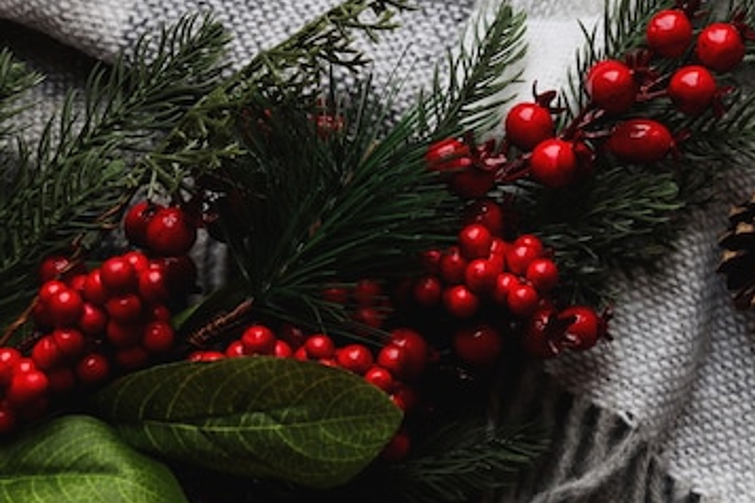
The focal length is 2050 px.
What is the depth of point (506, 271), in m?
0.587
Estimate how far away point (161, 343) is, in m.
0.571
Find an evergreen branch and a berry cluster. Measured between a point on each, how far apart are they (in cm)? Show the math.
Evergreen branch: at (286, 72), depth ≈ 62.2 cm
Berry cluster: at (610, 113), depth ≈ 59.9 cm
Difference in the image plane ≈ 10.0 cm
Depth difference = 62.2 − 59.9 = 2.3 cm
Distance = √(difference in the image plane² + depth difference²) = √(10.0² + 2.3²) = 10.3 cm
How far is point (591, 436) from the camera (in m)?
0.653
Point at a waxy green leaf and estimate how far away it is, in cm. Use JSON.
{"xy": [254, 417], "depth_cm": 55.3}
